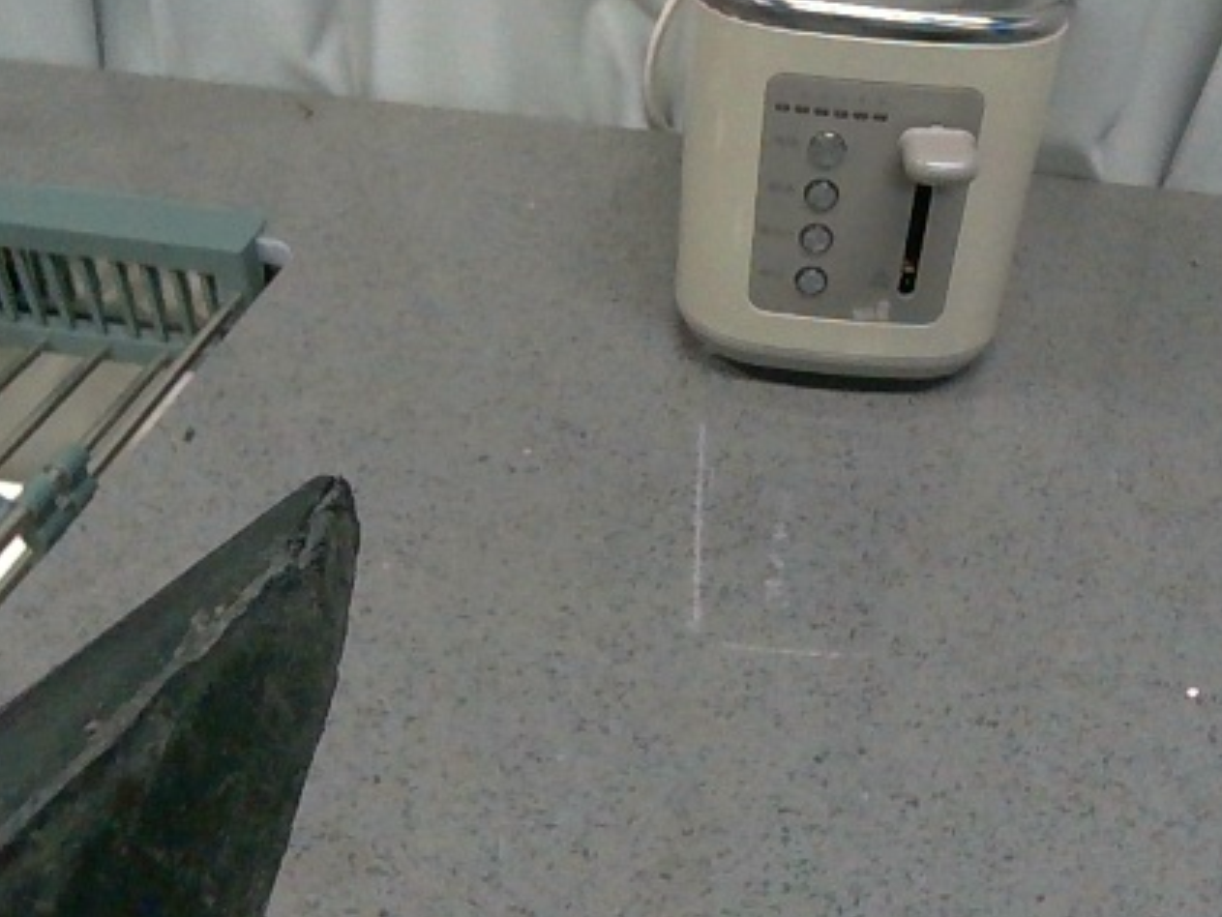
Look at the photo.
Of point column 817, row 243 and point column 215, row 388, point column 817, row 243 is higher.
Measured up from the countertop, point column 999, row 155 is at 127 mm.
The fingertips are 249 mm off the countertop.
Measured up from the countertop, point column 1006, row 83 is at 158 mm.
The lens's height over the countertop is 322 mm.
